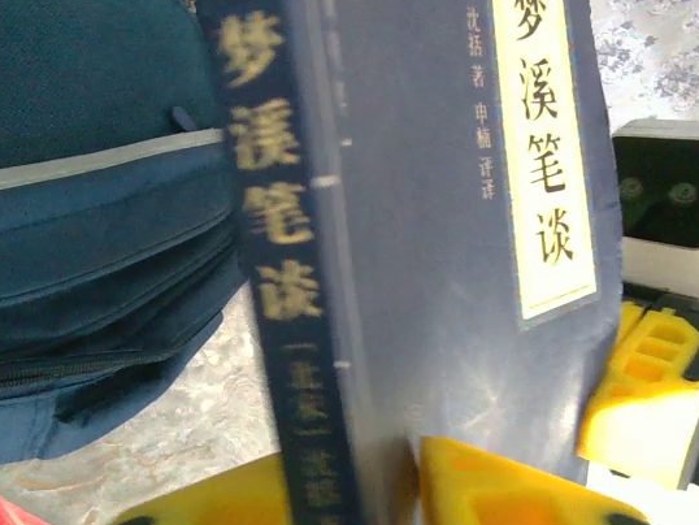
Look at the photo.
distance camera to the large navy fabric backpack at (76, 248) = 25.9 centimetres
distance camera to the surface at (559, 226) = 13.1 centimetres
distance camera to the surface at (57, 257) = 25.0 centimetres
distance camera to the surface at (216, 164) = 35.4 centimetres
distance camera to the surface at (432, 92) = 9.2 centimetres
